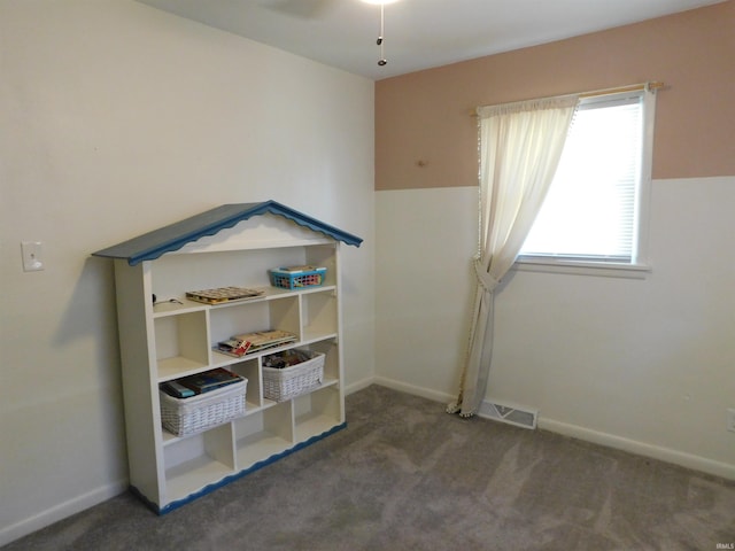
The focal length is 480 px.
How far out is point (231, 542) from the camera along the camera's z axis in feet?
6.27

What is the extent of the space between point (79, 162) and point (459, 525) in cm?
222

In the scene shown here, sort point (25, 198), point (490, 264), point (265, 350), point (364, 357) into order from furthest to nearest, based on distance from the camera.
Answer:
point (364, 357)
point (490, 264)
point (265, 350)
point (25, 198)

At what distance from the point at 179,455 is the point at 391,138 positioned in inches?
94.7

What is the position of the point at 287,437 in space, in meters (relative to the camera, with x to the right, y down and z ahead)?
(-0.44, 0.90, 2.65)

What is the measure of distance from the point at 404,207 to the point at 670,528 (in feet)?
7.55

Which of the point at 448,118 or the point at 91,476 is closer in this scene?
the point at 91,476

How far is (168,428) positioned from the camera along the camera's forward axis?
2156 mm

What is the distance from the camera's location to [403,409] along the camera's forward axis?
3195 mm

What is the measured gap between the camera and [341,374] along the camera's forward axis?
2.84m

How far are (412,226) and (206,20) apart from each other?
5.76 feet

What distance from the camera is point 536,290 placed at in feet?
9.30

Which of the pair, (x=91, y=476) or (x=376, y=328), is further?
(x=376, y=328)

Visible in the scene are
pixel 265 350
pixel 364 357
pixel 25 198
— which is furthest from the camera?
pixel 364 357

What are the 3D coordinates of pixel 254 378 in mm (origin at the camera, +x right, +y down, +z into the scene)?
(-588, 534, 2479)

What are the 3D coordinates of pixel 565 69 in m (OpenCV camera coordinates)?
(1.09, -1.13, 2.62)

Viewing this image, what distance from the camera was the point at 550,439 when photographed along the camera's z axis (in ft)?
9.03

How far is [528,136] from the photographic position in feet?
8.86

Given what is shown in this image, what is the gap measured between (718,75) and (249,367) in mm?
2681

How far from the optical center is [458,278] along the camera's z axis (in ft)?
10.4

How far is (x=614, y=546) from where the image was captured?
73.7 inches

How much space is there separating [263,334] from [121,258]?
922 mm

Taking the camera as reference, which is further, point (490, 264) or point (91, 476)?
point (490, 264)
